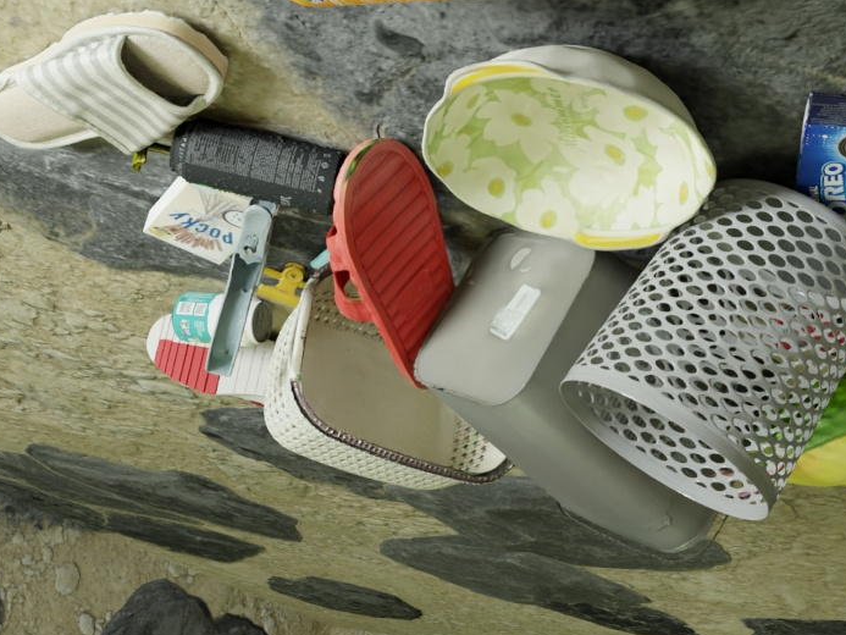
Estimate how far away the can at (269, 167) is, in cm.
87.8
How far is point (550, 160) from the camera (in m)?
0.704
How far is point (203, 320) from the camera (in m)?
1.178
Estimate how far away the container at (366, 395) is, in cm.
104.9
